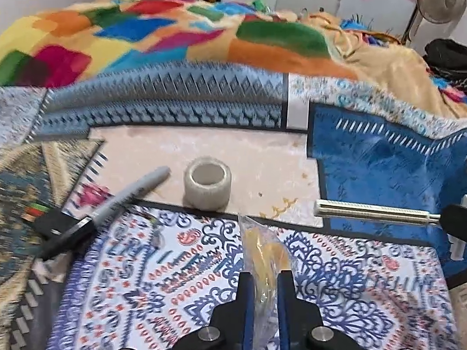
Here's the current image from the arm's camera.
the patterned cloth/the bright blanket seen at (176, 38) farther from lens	bright blanket
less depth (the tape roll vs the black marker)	black marker
